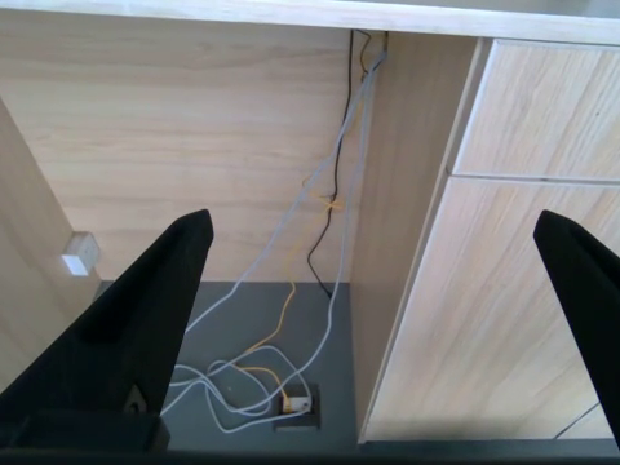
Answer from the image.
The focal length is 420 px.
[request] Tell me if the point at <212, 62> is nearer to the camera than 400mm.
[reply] nope
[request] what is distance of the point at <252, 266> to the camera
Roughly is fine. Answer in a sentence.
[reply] Looking through the camera, the point at <252, 266> is about 1260mm away.
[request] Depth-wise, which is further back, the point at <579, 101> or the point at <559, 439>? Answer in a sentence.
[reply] Of the point at <579, 101> and the point at <559, 439>, the one farther from the camera is the point at <559, 439>.
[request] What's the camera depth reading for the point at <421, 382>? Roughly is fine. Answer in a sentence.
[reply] From where the picture was taken, the point at <421, 382> is about 711mm away.
